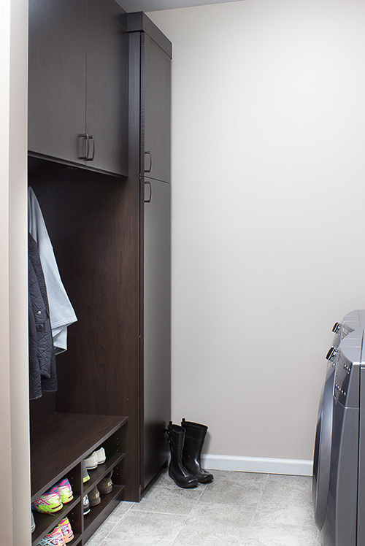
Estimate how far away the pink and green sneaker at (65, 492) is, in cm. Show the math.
Edge pixels: (61, 479), (69, 502)
True size across the view ~ 9.2 cm
Apparent size = sqrt((69 - 61)**2 + (502 - 479)**2) = 24 px
Focal length ~ 560 px
Depth = focal length * true size / apparent size = 560 * 9.2 / 24 = 214.7 cm
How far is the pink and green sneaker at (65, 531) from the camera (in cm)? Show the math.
Edge pixels: (62, 519), (71, 540)
True size across the view ~ 8.9 cm
Apparent size = sqrt((71 - 62)**2 + (540 - 519)**2) = 23 px
Depth = focal length * true size / apparent size = 560 * 8.9 / 23 = 216.7 cm
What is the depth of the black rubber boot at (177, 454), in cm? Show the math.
Edge pixels: (170, 422), (187, 488)
True size across the view ~ 35.1 cm
Apparent size = sqrt((187 - 170)**2 + (488 - 422)**2) = 68 px
Depth = focal length * true size / apparent size = 560 * 35.1 / 68 = 289.1 cm
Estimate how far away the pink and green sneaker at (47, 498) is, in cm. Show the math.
Edge pixels: (32, 508), (58, 490)
True size across the view ~ 11.9 cm
Apparent size = sqrt((58 - 32)**2 + (508 - 490)**2) = 32 px
Depth = focal length * true size / apparent size = 560 * 11.9 / 32 = 208.2 cm
